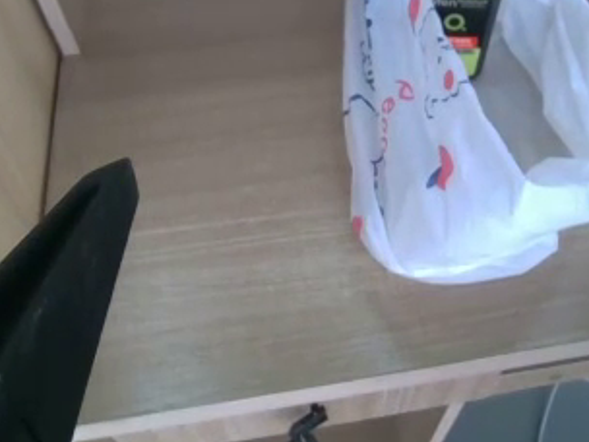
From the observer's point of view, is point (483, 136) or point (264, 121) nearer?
point (483, 136)

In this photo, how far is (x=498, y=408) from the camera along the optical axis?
1.056 metres

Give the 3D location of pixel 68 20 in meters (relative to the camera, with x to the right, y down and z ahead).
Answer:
(-0.189, -0.168, 0.534)

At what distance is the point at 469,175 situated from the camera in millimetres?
327

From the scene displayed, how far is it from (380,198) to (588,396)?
2.802ft

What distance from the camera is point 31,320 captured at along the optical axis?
0.088 meters

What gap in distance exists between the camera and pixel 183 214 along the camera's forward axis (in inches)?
18.20

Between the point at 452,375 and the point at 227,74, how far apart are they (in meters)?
0.303

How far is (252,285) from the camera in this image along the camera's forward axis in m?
0.429

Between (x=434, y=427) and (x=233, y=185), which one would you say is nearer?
(x=233, y=185)

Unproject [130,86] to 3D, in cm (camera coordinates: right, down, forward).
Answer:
(-13.7, -11.3, 53.5)

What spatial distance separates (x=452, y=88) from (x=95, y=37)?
1.171 feet

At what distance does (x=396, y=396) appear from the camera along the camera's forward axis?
1.549ft

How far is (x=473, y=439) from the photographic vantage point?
1.027 m

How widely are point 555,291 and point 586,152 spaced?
0.096 meters

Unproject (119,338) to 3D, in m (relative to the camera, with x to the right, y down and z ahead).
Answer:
(-0.112, 0.075, 0.414)

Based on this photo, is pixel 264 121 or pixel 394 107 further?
pixel 264 121

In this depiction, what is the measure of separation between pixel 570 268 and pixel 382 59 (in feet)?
0.624

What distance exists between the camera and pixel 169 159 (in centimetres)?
49.0

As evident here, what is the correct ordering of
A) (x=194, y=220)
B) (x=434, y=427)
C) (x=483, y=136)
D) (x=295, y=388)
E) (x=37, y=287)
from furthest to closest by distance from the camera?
(x=434, y=427) > (x=194, y=220) > (x=295, y=388) > (x=483, y=136) > (x=37, y=287)

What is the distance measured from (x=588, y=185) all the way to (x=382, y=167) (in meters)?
0.124

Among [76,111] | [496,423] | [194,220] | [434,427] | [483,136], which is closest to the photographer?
[483,136]

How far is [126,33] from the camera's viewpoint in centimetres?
57.0
